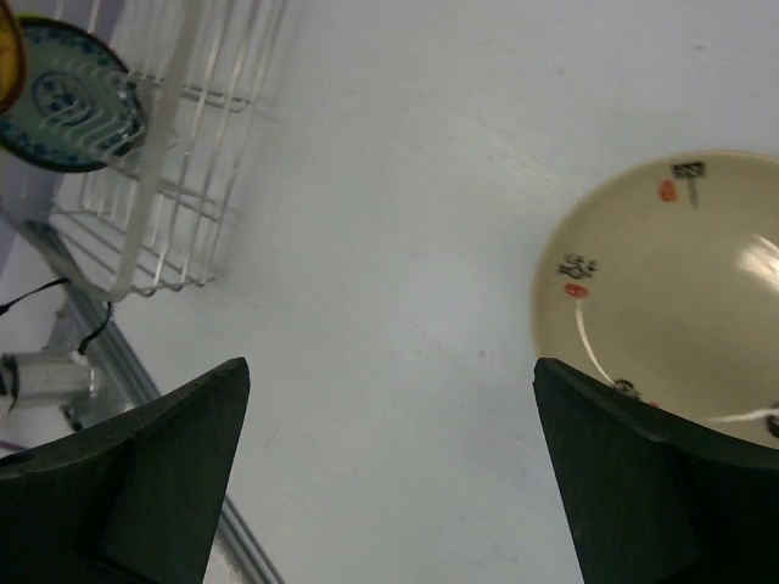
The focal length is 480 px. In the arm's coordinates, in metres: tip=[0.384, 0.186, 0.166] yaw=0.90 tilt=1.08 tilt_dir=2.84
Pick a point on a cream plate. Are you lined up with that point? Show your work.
Cream plate: pixel (663, 260)
Spot straight below the gripper: (548, 361)
Gap right in the image ≈ 0.067 m
Gap up in the image ≈ 0.053 m
Image right, in the arm's axes = (cos(yaw), sin(yaw)) = (cos(0.90), sin(0.90)) = (0.622, 0.783)
Image up, in the arm's axes = (-sin(yaw), cos(yaw)) = (-0.783, 0.622)
Move = gap right · image right + gap up · image up = 0.067 · (0.622, 0.783) + 0.053 · (-0.783, 0.622) = (0.000, 0.085) m
Target = tip + move = (0.384, 0.186) + (0.000, 0.085) = (0.384, 0.271) m
Distance to move = √(0.000² + 0.085²) = 0.085 m
Lined up (within 0.02 m)? 0.085 ≥ 0.02, so no
